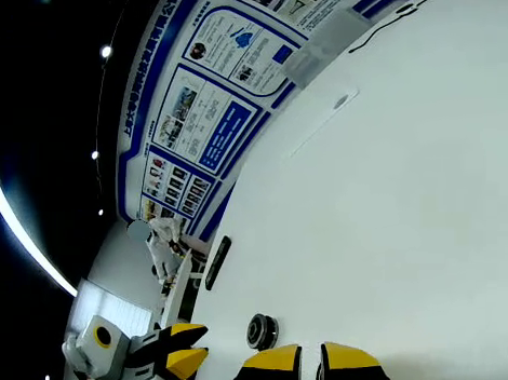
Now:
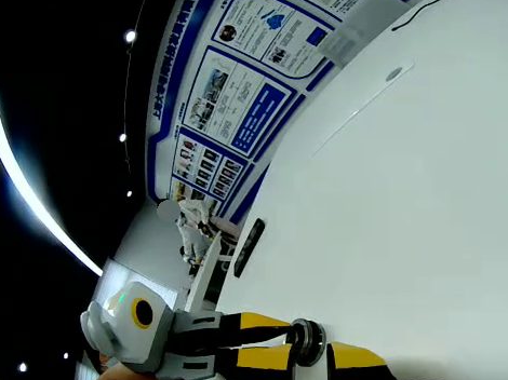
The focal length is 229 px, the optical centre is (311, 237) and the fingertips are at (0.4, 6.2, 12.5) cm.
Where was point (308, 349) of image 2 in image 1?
[260, 343]
